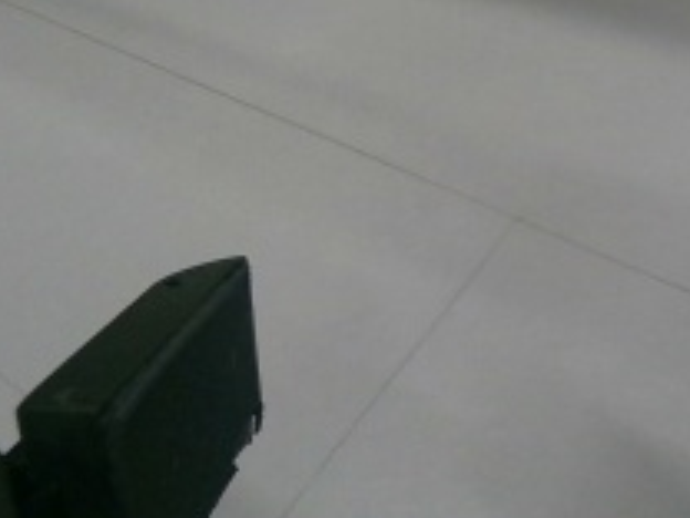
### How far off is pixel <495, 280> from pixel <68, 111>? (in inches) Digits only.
5.6

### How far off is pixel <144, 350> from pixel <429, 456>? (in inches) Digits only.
2.9

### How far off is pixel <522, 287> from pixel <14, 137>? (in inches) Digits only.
6.2

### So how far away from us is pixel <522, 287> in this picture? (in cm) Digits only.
15.2

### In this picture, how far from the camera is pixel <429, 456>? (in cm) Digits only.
13.5

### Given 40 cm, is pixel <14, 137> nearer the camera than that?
Yes

